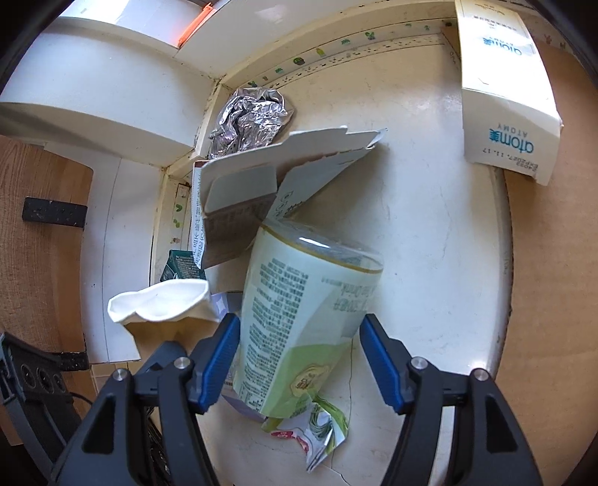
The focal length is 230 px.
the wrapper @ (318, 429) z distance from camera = 14cm
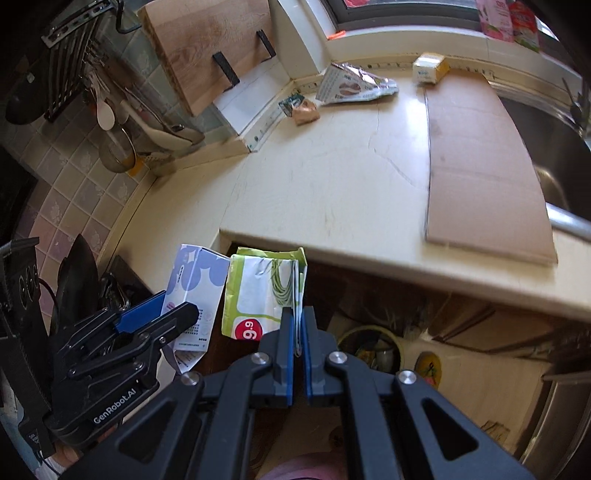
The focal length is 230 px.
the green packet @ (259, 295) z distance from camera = 14cm
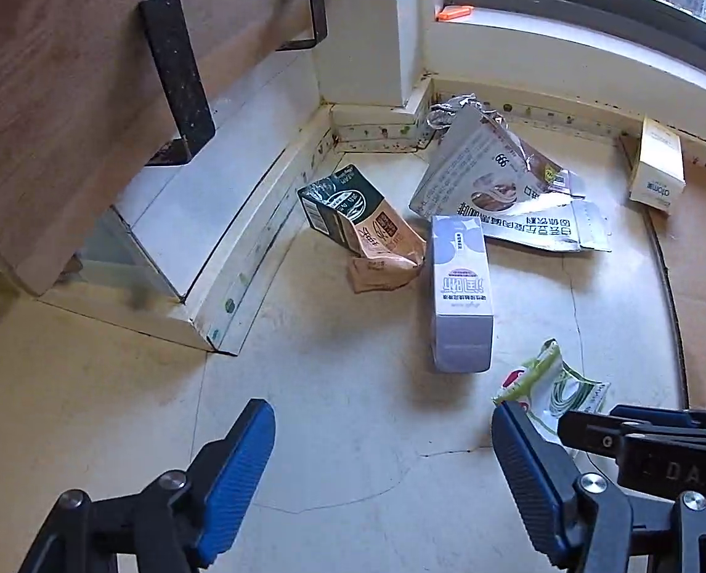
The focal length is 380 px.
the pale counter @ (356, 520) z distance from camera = 18cm
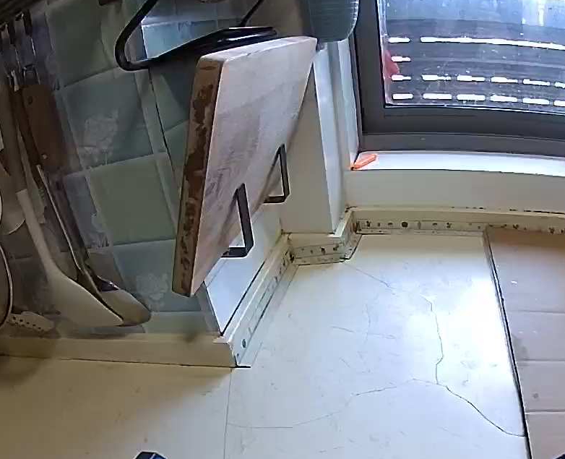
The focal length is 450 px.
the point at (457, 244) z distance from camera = 72cm
